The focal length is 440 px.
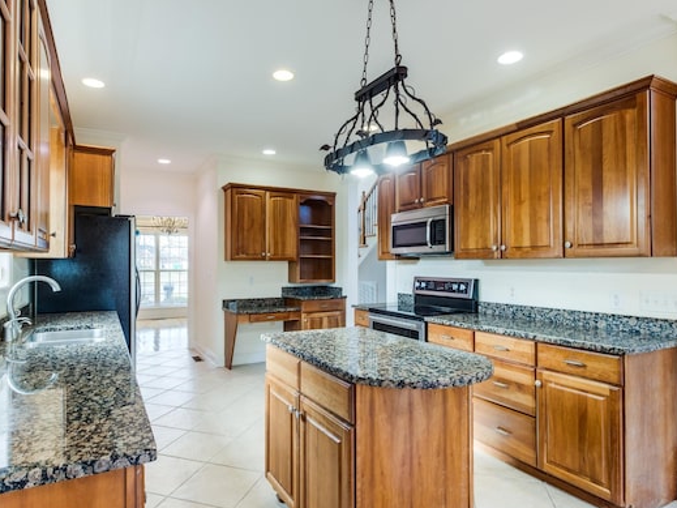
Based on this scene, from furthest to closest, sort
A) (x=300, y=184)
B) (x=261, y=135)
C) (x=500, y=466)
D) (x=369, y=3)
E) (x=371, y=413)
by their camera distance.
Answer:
(x=300, y=184)
(x=261, y=135)
(x=500, y=466)
(x=369, y=3)
(x=371, y=413)

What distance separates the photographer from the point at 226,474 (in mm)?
2689

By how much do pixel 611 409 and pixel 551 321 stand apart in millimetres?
953

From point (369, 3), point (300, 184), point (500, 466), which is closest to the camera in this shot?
point (369, 3)

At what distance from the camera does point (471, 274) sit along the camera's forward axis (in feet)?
12.4

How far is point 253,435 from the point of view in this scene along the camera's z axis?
130 inches

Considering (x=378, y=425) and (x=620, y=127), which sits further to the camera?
(x=620, y=127)

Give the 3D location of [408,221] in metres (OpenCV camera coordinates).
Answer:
(0.62, -0.29, 3.94)

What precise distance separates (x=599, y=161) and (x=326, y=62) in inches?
71.3

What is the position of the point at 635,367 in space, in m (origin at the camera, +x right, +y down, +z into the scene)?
(1.48, 0.57, 2.26)

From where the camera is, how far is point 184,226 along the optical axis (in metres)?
10.2

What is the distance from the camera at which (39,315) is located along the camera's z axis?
137 inches

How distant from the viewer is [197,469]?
275 centimetres

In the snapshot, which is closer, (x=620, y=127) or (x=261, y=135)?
(x=620, y=127)

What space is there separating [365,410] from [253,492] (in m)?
1.32

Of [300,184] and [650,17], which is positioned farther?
[300,184]

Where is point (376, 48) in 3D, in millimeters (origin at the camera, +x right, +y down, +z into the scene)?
(239, -1316, 2826)

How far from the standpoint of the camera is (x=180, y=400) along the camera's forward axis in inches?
161

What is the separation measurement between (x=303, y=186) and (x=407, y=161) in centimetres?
412

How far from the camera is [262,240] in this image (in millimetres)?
5354

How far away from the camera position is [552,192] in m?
2.88

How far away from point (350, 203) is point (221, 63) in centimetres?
343

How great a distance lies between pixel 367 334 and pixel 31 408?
159 cm
